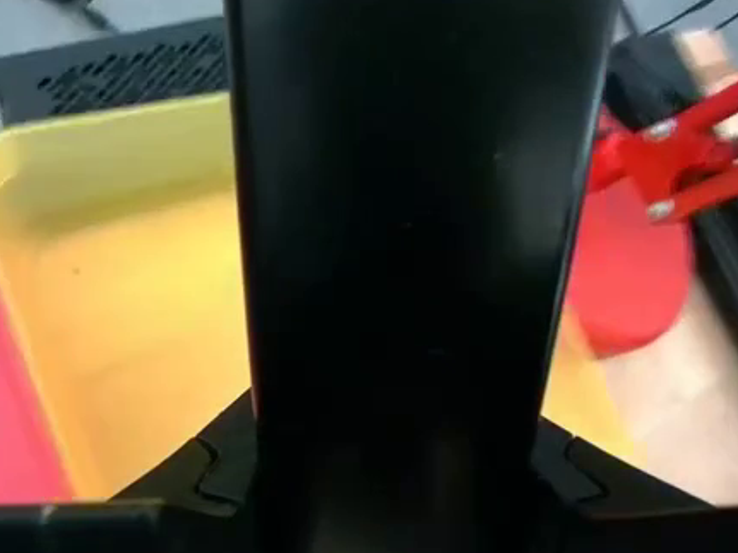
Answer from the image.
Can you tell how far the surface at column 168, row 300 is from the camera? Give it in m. ~0.230m
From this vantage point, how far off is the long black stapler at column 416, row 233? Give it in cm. ~5.7cm
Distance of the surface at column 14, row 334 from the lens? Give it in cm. ~14.3cm
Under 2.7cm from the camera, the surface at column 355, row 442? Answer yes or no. No
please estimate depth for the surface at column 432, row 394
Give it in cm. ~6.3cm
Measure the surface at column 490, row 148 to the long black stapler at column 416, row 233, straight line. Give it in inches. ~0.4in
